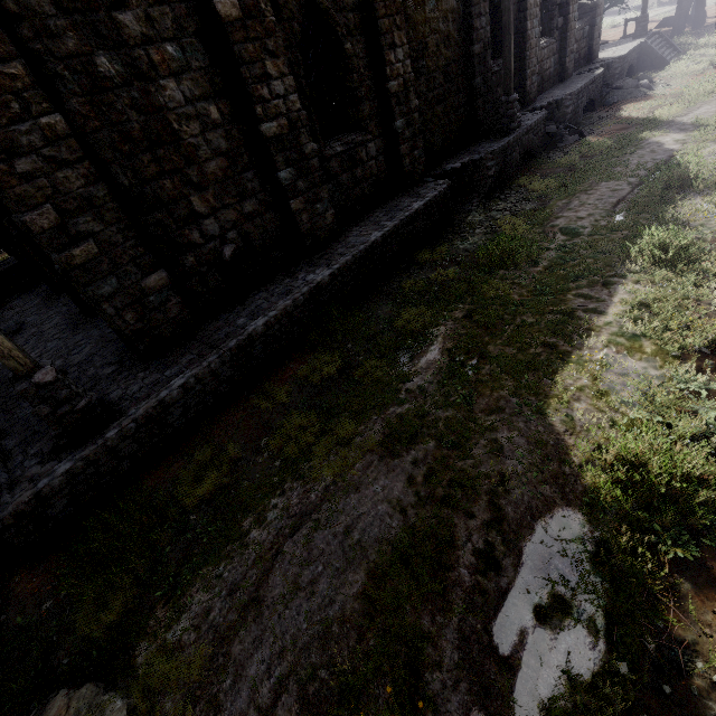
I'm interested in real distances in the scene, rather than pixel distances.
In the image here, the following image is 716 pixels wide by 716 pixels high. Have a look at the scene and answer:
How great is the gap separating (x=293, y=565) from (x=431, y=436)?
239 centimetres

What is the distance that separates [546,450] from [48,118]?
8.53m

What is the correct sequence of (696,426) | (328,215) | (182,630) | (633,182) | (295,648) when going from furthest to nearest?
(633,182) → (328,215) → (696,426) → (182,630) → (295,648)

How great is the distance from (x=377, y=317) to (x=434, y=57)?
1000 cm

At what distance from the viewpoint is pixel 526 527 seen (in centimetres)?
382

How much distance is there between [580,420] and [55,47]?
9425mm

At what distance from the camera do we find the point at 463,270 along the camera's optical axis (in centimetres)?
885

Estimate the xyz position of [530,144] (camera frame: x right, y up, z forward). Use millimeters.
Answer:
(6884, 8488, 14258)

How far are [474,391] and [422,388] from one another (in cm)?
82

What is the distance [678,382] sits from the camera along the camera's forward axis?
4.76 m

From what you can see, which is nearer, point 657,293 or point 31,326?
point 657,293

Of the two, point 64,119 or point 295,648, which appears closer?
point 295,648

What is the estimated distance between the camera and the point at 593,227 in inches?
348

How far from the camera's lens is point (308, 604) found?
149 inches

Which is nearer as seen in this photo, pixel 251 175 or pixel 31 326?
pixel 251 175

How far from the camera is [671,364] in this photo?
200 inches

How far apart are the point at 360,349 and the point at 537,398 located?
132 inches

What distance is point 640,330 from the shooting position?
5668 mm

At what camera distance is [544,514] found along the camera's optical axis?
3.88 m

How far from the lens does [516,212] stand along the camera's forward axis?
10.9m

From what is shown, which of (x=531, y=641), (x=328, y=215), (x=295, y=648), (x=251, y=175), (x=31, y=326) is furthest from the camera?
(x=31, y=326)

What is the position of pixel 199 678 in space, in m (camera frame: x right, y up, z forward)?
(-1.55, -3.14, 3.50)

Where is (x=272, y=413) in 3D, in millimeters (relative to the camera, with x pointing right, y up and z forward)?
(-1538, -995, 6434)
